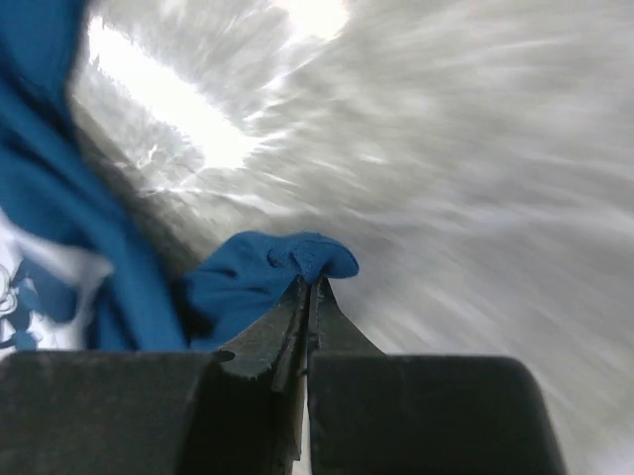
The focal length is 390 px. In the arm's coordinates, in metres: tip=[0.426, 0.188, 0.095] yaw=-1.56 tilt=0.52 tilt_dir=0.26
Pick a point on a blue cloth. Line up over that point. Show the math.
Blue cloth: pixel (53, 200)
Spot straight below the gripper: (337, 215)
Error right in the picture ≈ -0.158 m
Error up in the picture ≈ 0.012 m
Picture right, in the arm's axes = (cos(yaw), sin(yaw)) = (cos(-1.56), sin(-1.56)) = (0.011, -1.000)
Picture up, in the arm's axes = (-sin(yaw), cos(yaw)) = (1.000, 0.011)
Move = error right × picture right + error up × picture up = -0.158 × (0.011, -1.000) + 0.012 × (1.000, 0.011) = (0.010, 0.158) m
Target = tip + move = (0.426, 0.188) + (0.010, 0.158) = (0.436, 0.346) m
Distance to move = √(0.010² + 0.158²) = 0.158 m
Lined up already (within 0.02 m)? 0.158 ≥ 0.02, so no
